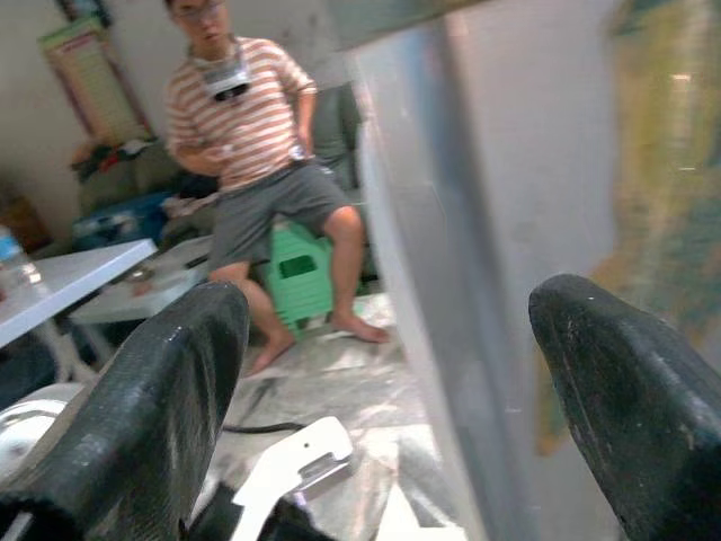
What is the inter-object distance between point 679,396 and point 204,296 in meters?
0.08

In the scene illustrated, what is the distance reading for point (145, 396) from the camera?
0.06 metres

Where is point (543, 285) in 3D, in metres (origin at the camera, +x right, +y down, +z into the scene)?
(0.040, 0.004, 0.100)

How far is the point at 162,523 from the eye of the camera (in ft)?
0.21

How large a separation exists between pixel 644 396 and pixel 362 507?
3.364 ft

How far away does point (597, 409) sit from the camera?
78 millimetres

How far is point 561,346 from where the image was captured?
0.295ft

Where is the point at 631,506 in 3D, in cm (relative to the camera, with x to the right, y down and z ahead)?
(4.2, 3.8, 7.1)

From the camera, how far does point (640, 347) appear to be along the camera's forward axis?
0.220 ft

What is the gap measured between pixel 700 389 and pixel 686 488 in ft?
0.04

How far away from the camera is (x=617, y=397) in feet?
0.23

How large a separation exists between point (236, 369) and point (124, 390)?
36 mm

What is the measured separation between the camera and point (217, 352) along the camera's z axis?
0.09 meters

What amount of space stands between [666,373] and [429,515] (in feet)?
3.29

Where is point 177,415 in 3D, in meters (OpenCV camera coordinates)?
(-0.027, 0.022, 0.067)

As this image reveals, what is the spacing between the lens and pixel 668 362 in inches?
2.50

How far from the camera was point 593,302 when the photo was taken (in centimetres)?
8.1

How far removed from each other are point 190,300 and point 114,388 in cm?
2.6
